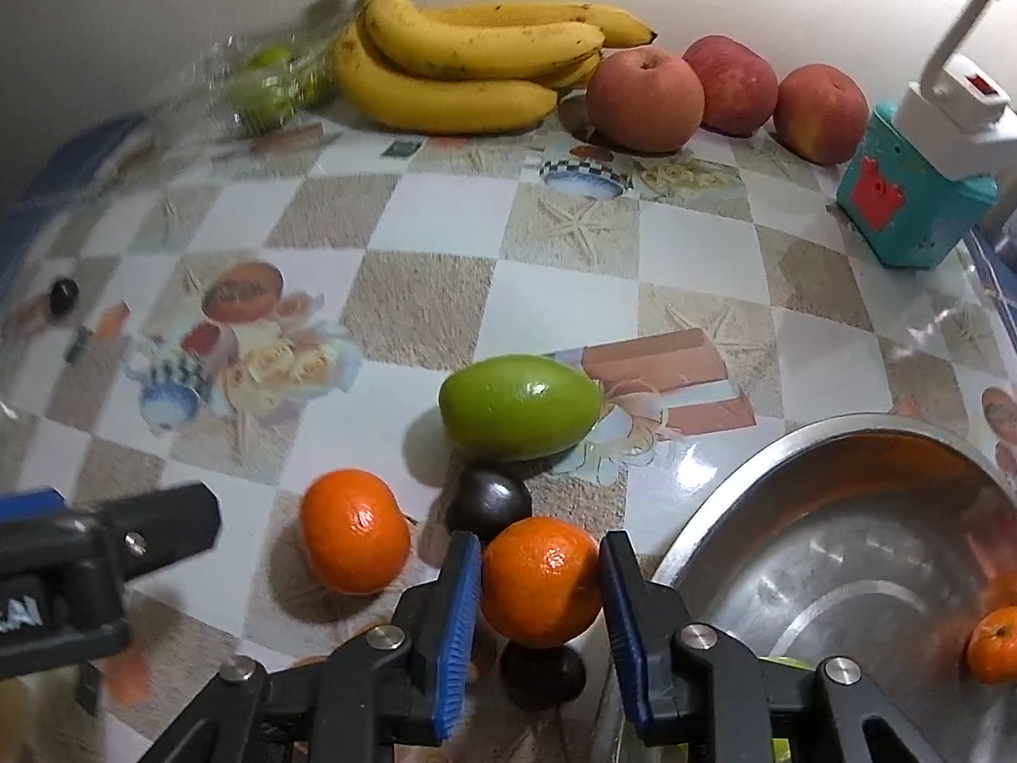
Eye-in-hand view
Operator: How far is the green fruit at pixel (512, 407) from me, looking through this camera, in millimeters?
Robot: 156
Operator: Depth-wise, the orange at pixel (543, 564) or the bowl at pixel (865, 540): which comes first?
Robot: orange
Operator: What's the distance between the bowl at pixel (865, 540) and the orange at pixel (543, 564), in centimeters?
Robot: 14.5
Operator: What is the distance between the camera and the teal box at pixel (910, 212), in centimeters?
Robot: 20.1
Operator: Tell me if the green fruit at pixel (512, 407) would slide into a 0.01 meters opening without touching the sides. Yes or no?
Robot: no
